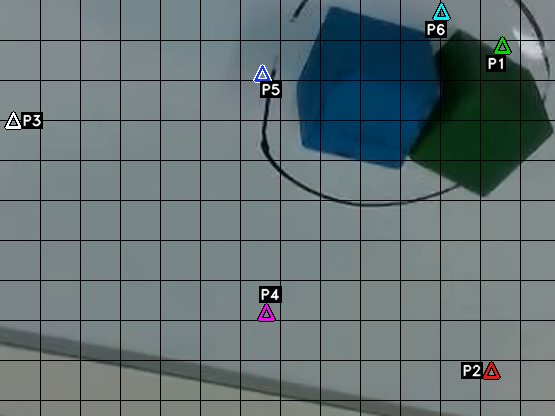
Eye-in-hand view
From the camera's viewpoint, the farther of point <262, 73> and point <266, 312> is point <266, 312>.
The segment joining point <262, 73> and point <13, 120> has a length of 12.6 centimetres.
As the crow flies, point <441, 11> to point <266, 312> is 23.3 centimetres.
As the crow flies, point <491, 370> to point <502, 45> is 26.6 centimetres.
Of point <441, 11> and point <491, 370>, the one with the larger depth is point <491, 370>.
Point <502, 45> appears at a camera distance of 50.6 centimetres.
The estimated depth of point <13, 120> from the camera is 52.9 centimetres.
